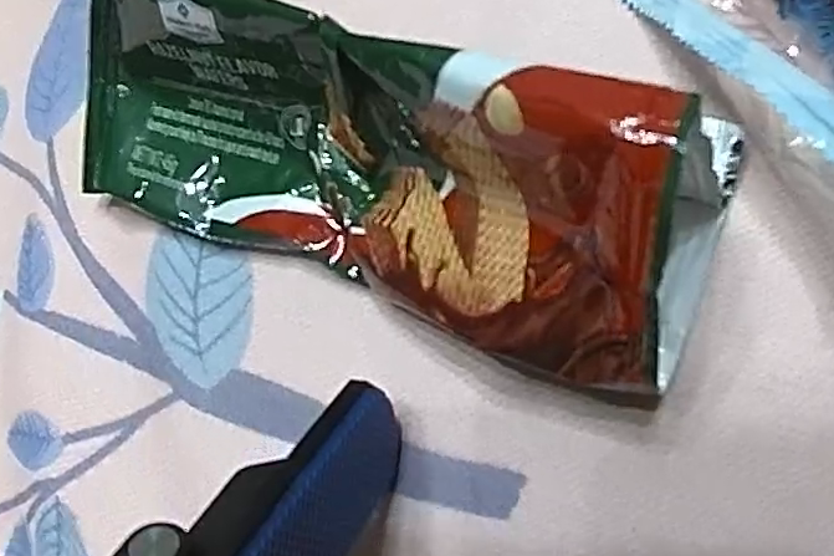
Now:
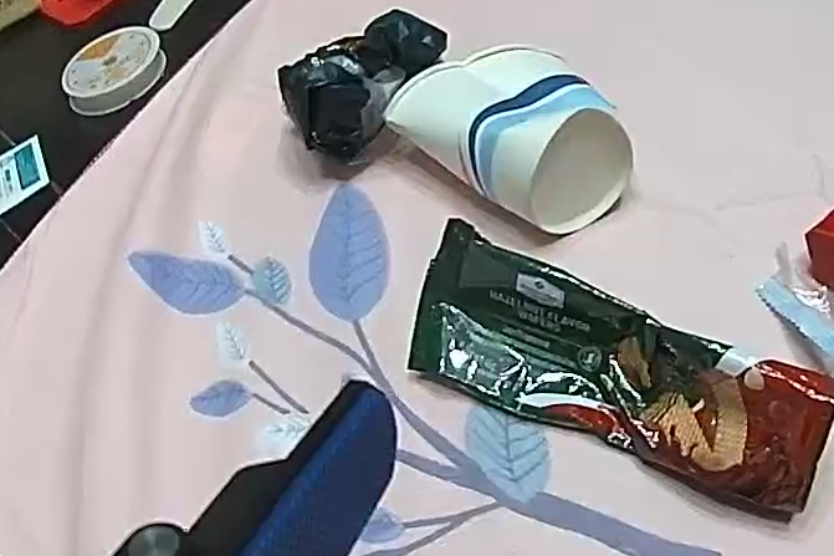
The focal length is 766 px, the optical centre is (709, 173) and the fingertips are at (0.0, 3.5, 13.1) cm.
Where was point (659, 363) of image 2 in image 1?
[367, 112]
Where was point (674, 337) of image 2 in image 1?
[365, 51]
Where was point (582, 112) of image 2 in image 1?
out of view
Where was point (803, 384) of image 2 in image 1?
[607, 111]
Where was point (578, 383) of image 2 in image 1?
[288, 174]
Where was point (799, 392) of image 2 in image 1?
[600, 129]
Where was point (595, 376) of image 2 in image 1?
[307, 156]
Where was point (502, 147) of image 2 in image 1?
out of view
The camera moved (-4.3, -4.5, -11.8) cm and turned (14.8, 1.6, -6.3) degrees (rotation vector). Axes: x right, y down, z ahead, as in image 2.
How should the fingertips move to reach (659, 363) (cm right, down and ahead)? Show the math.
Match in image 1: (367, 112)
Lens distortion: noticeable, but triangulation still works here
Corrected for the turn = (367, 112) rotated by (-14.8, -1.6, 6.3) degrees = (337, 272)
Disparity in x = 337 - 659 = -322 px
Pixels from centre = 337 - 709 = -372 px
Depth = (focal length * move right - pixels from centre * move ahead) / disparity = (766 * (-4.3) - (-372) * (-11.8)) / (-322) = (-3293.8 - 4389.6) / (-322) = -7683.4 / (-322) = 23.9 cm
Right of the camera: about -1.6 cm
Down from the camera: about 6.1 cm
From the fingertips = (right, down, depth) - fingertips = (-1.6, 6.1, 23.9) - (0.0, 3.5, 13.1) = (-1.6, 2.6, 10.8) cm
Between the fingers? no
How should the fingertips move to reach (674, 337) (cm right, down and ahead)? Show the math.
Match in image 1: (365, 51)
Lens distortion: noticeable, but triangulation still works here
Corrected for the turn = (365, 51) rotated by (-14.8, -1.6, 6.3) degrees = (349, 211)
Disparity in x = 349 - 674 = -325 px
Pixels from centre = 349 - 709 = -360 px
Depth = (focal length * move right - pixels from centre * move ahead) / disparity = (766 * (-4.3) - (-360) * (-11.8)) / (-325) = (-3293.8 - 4248) / (-325) = -7541.8 / (-325) = 23.2 cm
Right of the camera = (x - centre x) * depth / focal length = (674 - 709) * 23.2 / 766 = -1.1 cm
Down from the camera = (y - centre y) * depth / focal length = (337 - 173) * 23.2 / 766 = 5.0 cm
From the fingertips = (right, down, depth) - fingertips = (-1.1, 5.0, 23.2) - (0.0, 3.5, 13.1) = (-1.1, 1.5, 10.1) cm
Between the fingers? no
